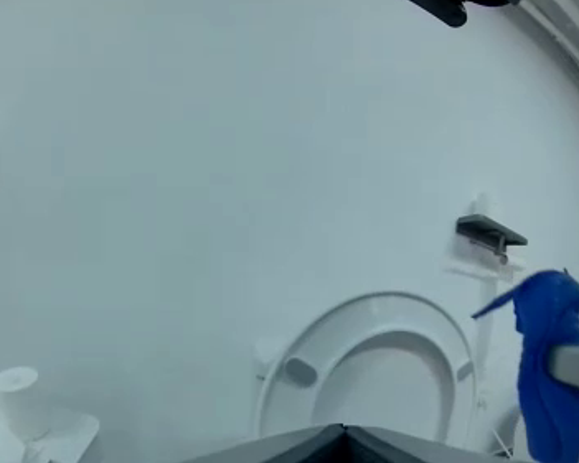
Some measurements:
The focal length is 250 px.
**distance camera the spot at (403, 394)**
26.5 centimeters

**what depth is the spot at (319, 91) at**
73.3 centimeters

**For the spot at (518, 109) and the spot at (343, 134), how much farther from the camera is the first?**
13.2 centimeters

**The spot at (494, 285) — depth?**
70.0 centimeters

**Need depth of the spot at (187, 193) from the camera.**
65.4 centimeters

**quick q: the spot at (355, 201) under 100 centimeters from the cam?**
yes

